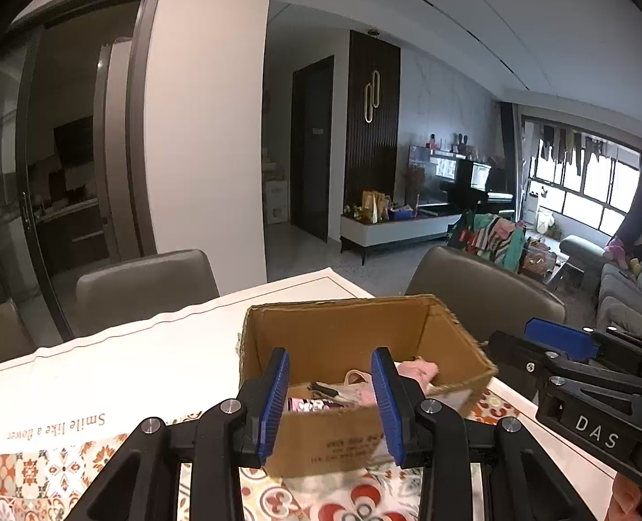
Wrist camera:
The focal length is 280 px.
What distance is the spot at pixel (260, 516) from the camera at? Measure in mm.
Answer: 192mm
Depth check: which is nearer the camera, the spot at pixel (537, 448) or the spot at pixel (287, 270)?
Answer: the spot at pixel (537, 448)
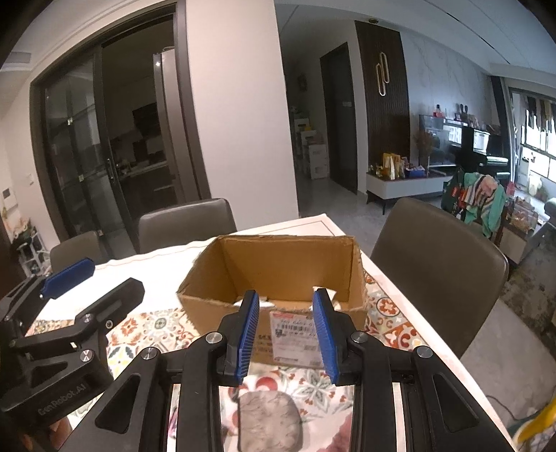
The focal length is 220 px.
What distance is the spot at pixel (136, 194) from the camera at? Measure in mm.
Answer: 3060mm
Depth check: which is nearer the camera, the spot at pixel (369, 237) or the spot at pixel (423, 376)?
Answer: the spot at pixel (423, 376)
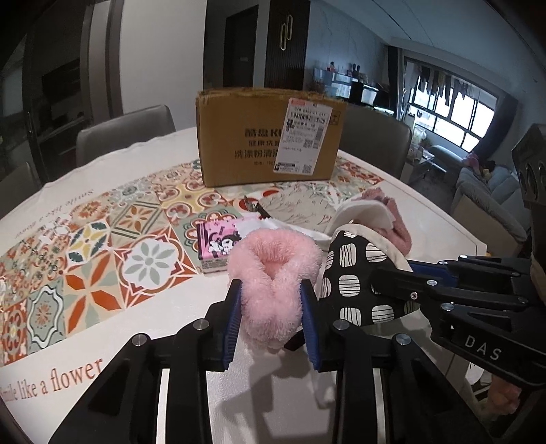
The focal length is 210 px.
What distance is the spot at pixel (353, 246) from the camera at? Measure in mm.
Answer: 156mm
Depth check: which is nearer the camera, the spot at pixel (147, 89) or the spot at pixel (309, 57)?
Answer: the spot at pixel (147, 89)
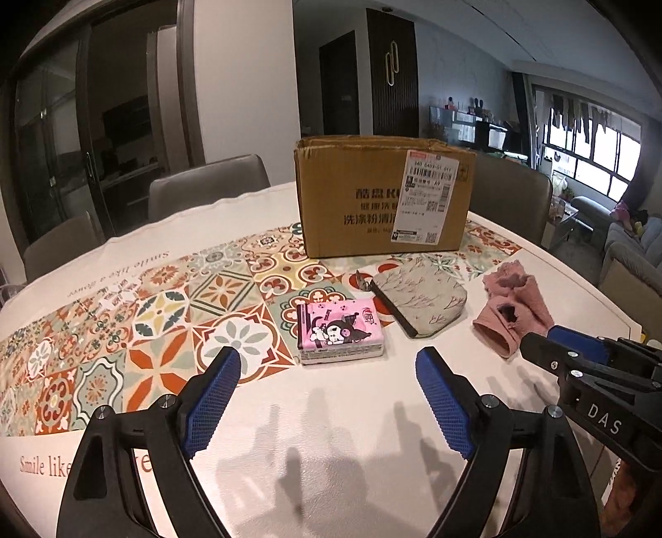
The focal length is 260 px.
What distance is the spot at pixel (299, 84) from the camera at? Measure in mm.
Answer: 3130mm
Depth check: which is nearer the camera, the spot at pixel (176, 152) or the spot at pixel (368, 112)?
Answer: the spot at pixel (176, 152)
